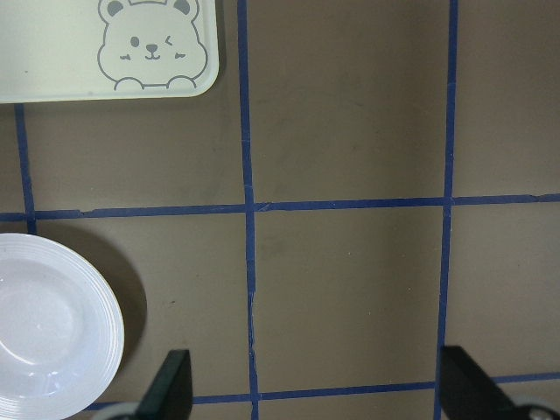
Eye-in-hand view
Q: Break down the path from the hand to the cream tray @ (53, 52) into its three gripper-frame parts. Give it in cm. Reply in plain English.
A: Relative to the jaws and in their own frame, the cream tray @ (53, 52) is 25.5cm left, 19.4cm up and 29.3cm forward.
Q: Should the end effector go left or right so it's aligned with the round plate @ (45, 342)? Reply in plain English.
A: To grasp the round plate @ (45, 342), the jaws have to slide left.
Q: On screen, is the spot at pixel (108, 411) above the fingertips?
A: No.
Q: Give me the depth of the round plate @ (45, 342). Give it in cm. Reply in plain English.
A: The scene depth at the round plate @ (45, 342) is 47.7cm.
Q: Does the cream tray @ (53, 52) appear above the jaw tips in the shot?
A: Yes.
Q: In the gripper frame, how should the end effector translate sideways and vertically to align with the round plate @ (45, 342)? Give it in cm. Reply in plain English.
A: The sideways and vertical offset from the gripper's axis to the round plate @ (45, 342) is 29.2cm left and 13.3cm down.
